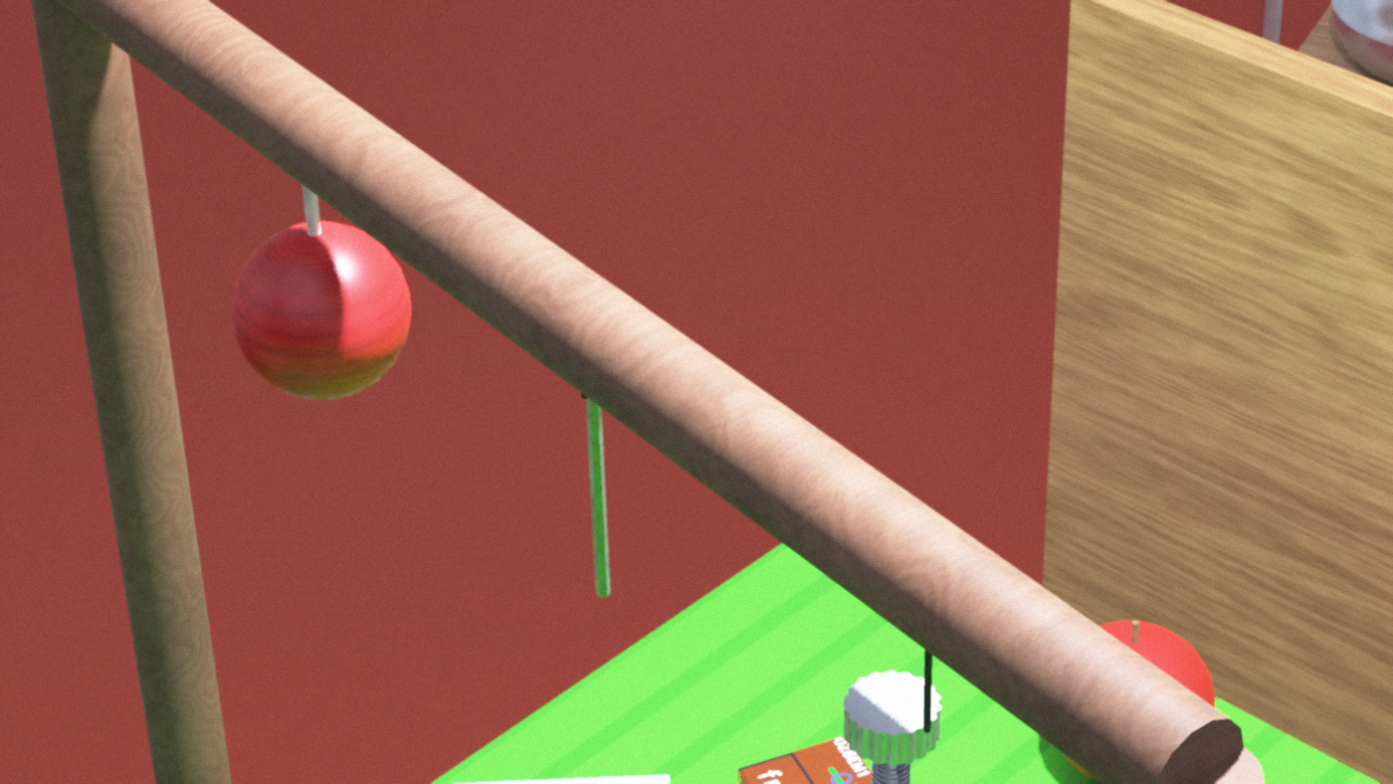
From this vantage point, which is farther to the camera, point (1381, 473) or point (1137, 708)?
point (1381, 473)

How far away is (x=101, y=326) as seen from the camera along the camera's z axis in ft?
2.862

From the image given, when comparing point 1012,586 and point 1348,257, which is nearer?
point 1012,586

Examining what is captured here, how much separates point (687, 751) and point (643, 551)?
4.454ft

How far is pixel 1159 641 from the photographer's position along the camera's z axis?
1.206 metres

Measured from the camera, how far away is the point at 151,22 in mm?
774

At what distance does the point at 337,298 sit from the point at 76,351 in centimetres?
215.8

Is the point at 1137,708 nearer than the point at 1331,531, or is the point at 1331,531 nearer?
the point at 1137,708

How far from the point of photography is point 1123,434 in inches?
58.14

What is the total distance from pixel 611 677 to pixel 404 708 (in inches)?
46.77

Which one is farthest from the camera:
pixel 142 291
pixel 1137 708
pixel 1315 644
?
pixel 1315 644

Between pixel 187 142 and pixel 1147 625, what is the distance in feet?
6.822

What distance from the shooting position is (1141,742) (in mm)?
553

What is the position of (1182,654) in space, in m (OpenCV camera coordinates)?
(0.182, 0.098, 1.205)

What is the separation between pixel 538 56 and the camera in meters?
3.285

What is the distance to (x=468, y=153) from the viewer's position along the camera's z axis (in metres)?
3.129

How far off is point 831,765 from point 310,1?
91.39 inches

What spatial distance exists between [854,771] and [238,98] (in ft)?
1.668

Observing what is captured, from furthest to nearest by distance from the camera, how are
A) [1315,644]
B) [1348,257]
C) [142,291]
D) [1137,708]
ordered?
[1315,644], [1348,257], [142,291], [1137,708]

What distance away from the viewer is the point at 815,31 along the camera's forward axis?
331.5cm

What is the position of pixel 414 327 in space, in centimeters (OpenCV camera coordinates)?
(-25.2, -5.7, 288.1)

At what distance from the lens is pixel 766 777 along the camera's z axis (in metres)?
1.180

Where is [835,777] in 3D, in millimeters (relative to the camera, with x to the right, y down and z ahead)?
(51, 141, 1179)
